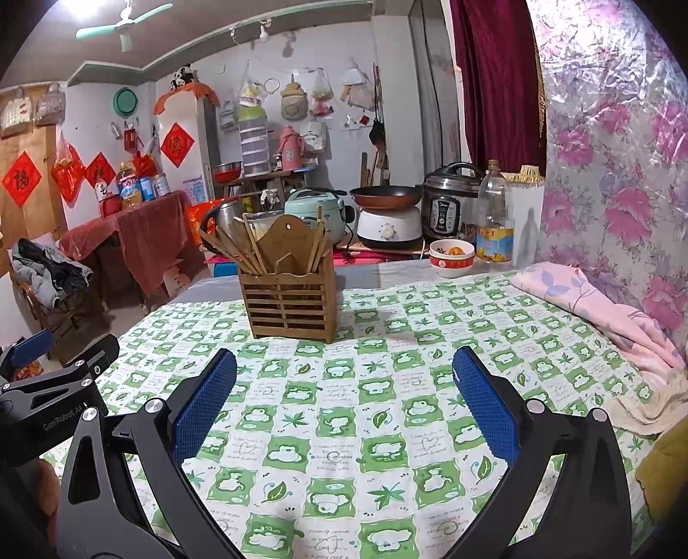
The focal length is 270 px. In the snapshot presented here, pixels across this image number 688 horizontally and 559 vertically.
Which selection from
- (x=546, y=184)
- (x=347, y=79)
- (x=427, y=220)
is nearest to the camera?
(x=546, y=184)

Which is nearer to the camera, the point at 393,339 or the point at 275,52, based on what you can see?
the point at 393,339

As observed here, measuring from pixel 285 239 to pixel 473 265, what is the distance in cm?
47.7

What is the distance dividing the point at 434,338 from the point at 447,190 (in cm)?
56.9

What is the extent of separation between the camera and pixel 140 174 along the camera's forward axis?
196.7 centimetres

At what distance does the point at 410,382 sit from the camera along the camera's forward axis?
0.987ft

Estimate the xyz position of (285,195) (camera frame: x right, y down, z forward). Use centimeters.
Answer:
(-47.6, -64.0, 201.7)

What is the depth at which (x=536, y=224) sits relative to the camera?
2.035 feet

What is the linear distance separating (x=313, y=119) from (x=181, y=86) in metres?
1.334

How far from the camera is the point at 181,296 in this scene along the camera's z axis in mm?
669

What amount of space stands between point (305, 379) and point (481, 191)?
2.030 ft

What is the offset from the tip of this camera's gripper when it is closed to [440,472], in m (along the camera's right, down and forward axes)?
(0.085, 0.140, 0.048)

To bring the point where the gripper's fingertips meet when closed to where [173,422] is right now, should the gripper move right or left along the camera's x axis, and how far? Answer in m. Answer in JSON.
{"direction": "left", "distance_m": 0.053}

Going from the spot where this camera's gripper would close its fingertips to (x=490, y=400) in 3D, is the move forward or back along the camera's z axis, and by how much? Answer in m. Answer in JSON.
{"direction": "back", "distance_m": 0.057}

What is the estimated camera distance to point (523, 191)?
656mm

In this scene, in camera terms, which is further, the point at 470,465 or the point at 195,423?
the point at 470,465

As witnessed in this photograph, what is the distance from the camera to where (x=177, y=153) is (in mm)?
1901

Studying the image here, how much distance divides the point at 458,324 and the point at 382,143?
2.044m

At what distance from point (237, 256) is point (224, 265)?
0.635 m

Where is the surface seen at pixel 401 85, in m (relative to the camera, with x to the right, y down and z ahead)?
(0.460, -1.544, 1.719)

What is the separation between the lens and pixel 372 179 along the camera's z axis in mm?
2203

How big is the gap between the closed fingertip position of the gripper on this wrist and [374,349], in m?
0.261

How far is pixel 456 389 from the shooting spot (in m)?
0.276

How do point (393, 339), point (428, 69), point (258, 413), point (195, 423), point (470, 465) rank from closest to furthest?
point (195, 423) < point (470, 465) < point (258, 413) < point (393, 339) < point (428, 69)

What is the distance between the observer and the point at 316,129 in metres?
2.028

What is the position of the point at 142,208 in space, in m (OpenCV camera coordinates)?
(-1.321, -0.436, 1.319)
